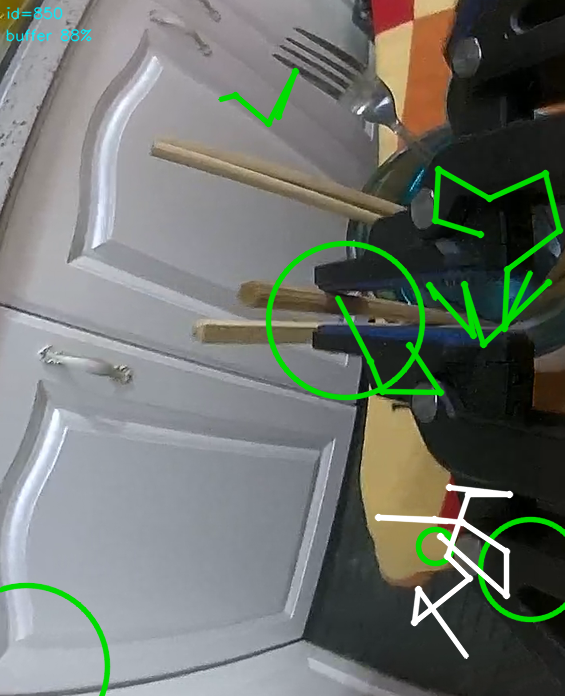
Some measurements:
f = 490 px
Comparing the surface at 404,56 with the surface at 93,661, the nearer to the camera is the surface at 404,56.
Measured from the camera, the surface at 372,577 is 808 mm away.
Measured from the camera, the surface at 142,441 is 542 mm away.
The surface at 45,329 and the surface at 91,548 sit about 252 mm from each other.
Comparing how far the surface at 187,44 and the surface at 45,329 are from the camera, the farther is the surface at 187,44.
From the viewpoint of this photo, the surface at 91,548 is 493 mm away.
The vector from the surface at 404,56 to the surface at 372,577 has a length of 794 mm.
